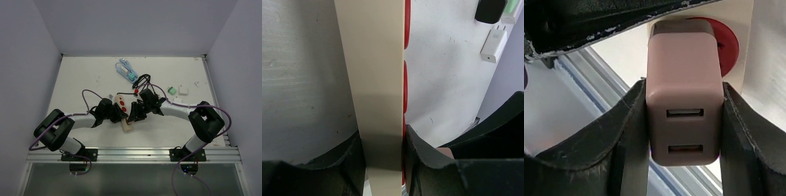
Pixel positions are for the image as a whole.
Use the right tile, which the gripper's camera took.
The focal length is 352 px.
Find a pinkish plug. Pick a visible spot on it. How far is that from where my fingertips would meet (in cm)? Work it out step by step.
Where the fingertips would meet: pixel (685, 88), depth ≈ 14.9 cm
Pinkish plug: pixel (682, 85), depth ≈ 12.1 cm
Ahead = object depth − fingertip depth = 12.1 − 14.9 = -2.8 cm
Right of the fingertips ≈ -0.1 cm
Down from the fingertips ≈ -0.4 cm
Straight-line distance = √(ahead² + right² + down²) = √((-2.8)² + (-0.1)² + (-0.4)²) = 2.8 cm
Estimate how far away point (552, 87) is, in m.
0.45
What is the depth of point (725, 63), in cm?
16.1
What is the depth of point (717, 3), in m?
0.15
